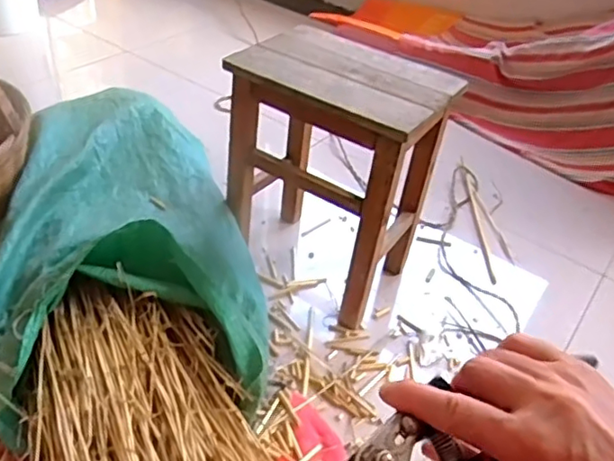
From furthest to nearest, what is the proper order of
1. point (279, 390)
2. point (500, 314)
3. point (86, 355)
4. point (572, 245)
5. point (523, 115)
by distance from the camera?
1. point (523, 115)
2. point (572, 245)
3. point (500, 314)
4. point (279, 390)
5. point (86, 355)

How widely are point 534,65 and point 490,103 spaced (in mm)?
174

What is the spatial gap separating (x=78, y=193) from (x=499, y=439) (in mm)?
1054

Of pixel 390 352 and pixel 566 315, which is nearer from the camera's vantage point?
pixel 390 352

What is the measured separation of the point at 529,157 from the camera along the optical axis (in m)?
1.789

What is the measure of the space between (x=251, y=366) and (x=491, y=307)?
23.02 inches

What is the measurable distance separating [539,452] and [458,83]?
2.788ft

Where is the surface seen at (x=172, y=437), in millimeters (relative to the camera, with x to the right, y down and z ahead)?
(-186, 286, 830)

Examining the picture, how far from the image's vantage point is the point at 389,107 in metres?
0.944

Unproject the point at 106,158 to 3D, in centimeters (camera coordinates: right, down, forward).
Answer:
(-41.3, -14.8, 123.4)

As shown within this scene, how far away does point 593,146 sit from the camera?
5.703 ft

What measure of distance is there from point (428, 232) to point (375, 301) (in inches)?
10.36

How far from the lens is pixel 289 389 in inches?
40.35

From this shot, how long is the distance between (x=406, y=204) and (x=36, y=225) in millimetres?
695

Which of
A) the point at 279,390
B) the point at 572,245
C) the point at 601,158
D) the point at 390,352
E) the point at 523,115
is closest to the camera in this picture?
the point at 279,390

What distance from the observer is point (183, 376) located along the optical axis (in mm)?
884

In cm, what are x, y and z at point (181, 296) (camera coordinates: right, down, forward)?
(-19.7, 10.4, 93.7)

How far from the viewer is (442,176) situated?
1613mm

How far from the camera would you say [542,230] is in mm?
1507

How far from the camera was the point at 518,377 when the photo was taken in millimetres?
299

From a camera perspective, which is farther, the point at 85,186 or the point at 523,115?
the point at 523,115

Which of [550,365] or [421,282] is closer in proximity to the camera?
[550,365]

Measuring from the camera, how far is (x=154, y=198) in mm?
1146
